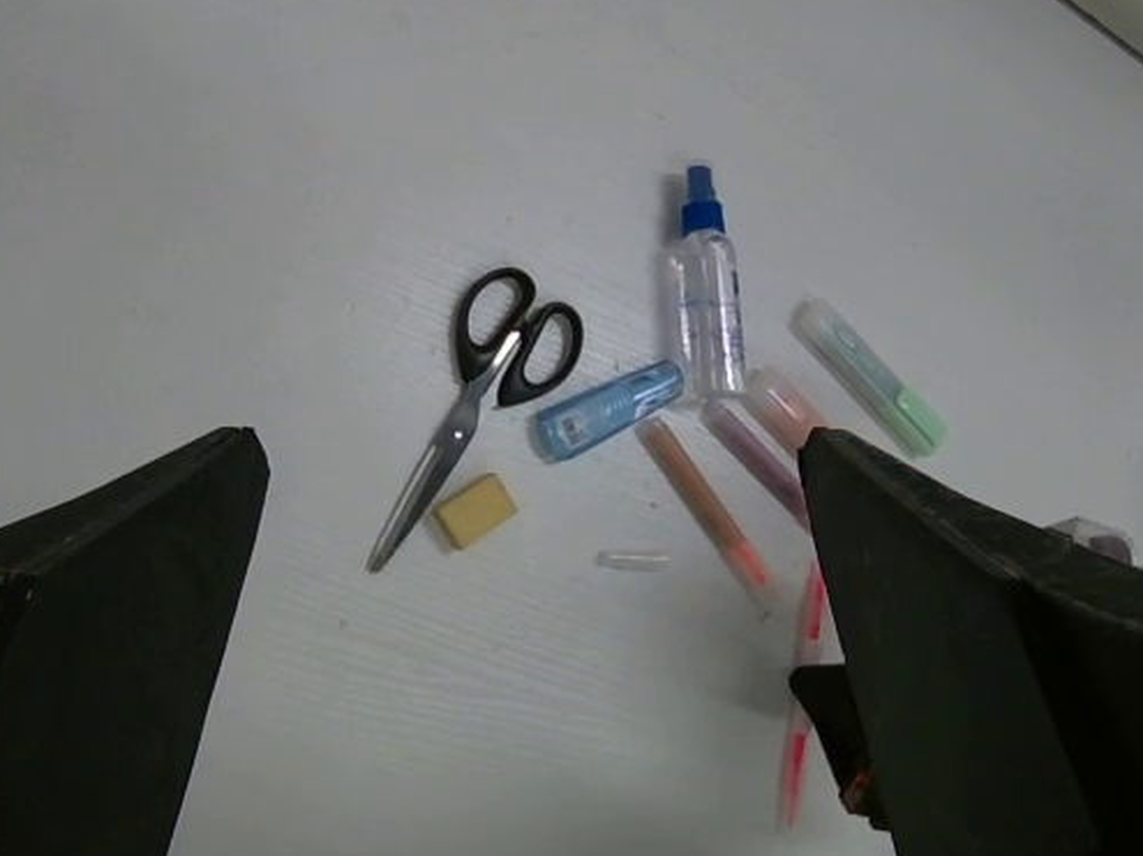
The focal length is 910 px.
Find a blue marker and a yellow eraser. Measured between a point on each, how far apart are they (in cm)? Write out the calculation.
Blue marker: at (585, 421), depth ≈ 43.6 cm
Yellow eraser: at (472, 513), depth ≈ 40.8 cm
Offset in the image plane ≈ 6.5 cm
Depth offset = 43.6 - 40.8 = 2.8 cm
Straight-line distance = √(offset in the image plane² + depth offset²) = √(6.5² + 2.8²) = 7.1 cm
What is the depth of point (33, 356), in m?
0.355
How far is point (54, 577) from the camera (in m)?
0.090
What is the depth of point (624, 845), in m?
0.423
